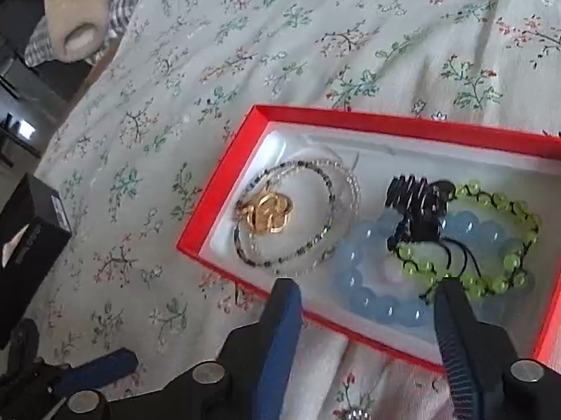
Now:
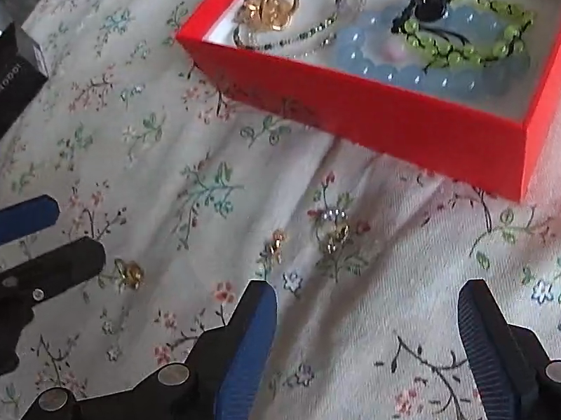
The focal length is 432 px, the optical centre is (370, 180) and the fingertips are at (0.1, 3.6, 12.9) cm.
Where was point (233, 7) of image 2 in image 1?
[230, 201]
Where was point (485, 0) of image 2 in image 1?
[485, 196]
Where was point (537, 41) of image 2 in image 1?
[544, 257]
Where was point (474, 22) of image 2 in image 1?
[474, 232]
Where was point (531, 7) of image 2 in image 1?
[537, 205]
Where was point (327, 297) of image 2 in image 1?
out of view
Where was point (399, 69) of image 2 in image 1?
[399, 300]
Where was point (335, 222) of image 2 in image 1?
out of view
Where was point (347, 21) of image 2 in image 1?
[343, 230]
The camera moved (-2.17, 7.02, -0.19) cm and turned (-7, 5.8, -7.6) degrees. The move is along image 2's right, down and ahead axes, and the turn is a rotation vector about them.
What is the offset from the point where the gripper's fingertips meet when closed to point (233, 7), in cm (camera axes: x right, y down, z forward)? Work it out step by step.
In image 1: (230, 201)
Lens distortion: too large to triangulate
Depth by eye: about 21.9 cm
Right of the camera: about -7.7 cm
Down from the camera: about -9.7 cm
Offset = (right, down, depth) - fingertips = (-7.7, -9.7, 21.9) - (0.1, 3.6, 12.9) = (-7.8, -13.3, 9.0) cm
Would closing now pinch that exact spot? no
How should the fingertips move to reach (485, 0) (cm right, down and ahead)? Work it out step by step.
In image 1: (485, 196)
Lens distortion: too large to triangulate
Depth by eye: about 17.2 cm
Right of the camera: about 5.0 cm
Down from the camera: about -7.9 cm
Offset = (right, down, depth) - fingertips = (5.0, -7.9, 17.2) - (0.1, 3.6, 12.9) = (4.9, -11.5, 4.3) cm
Would closing now pinch that exact spot? no
